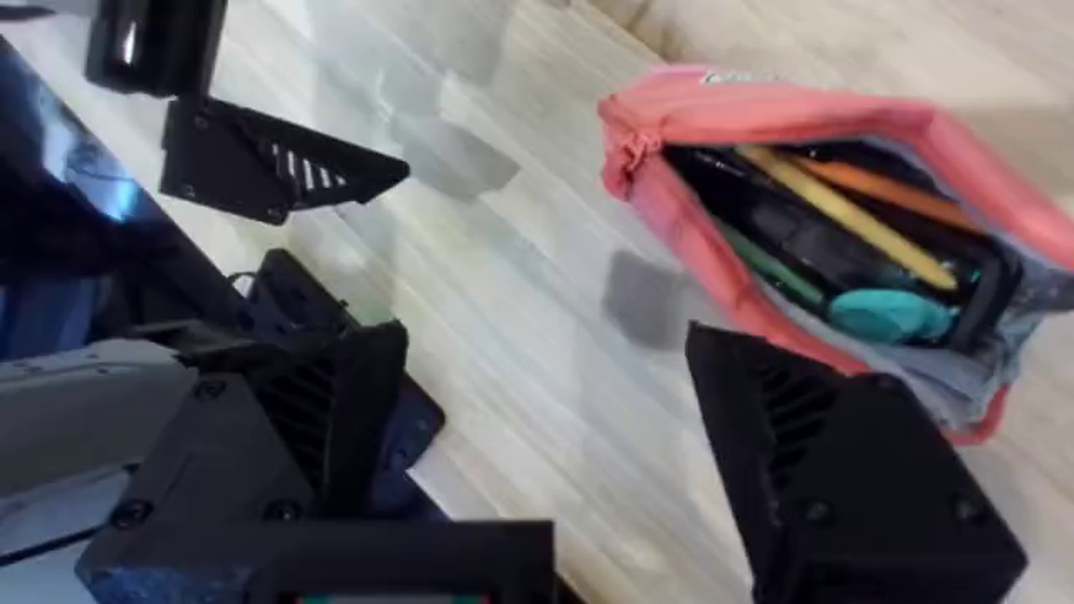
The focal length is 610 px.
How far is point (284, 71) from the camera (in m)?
0.46
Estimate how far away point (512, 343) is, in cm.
42.3
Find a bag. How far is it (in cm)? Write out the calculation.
Pixel: (683, 109)
Edge pixels: (609, 97), (1038, 323)
Apparent size = √((1038 - 609)² + (323 - 97)²) = 485 px
Actual size ≈ 21.8 cm
Distance from the camera = focal length · actual size / apparent size = 610 · 21.8 / 485 = 27.4 cm
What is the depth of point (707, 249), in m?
0.27
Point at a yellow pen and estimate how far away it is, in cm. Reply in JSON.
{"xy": [814, 192], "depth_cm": 29.0}
